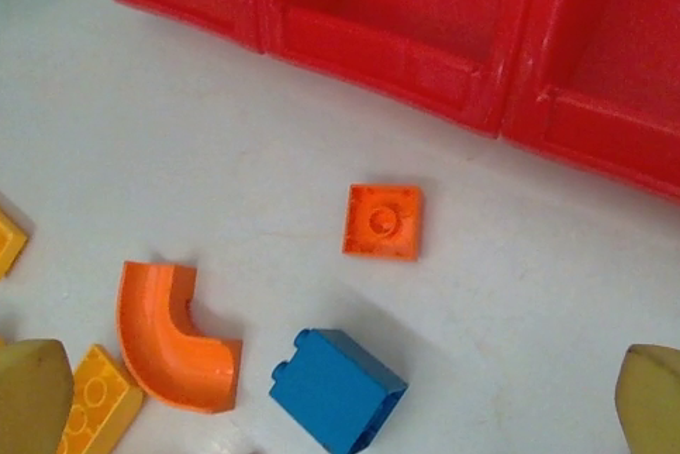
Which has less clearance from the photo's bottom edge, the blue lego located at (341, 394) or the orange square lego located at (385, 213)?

The blue lego

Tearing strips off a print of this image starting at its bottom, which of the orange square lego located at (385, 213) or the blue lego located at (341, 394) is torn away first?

The blue lego

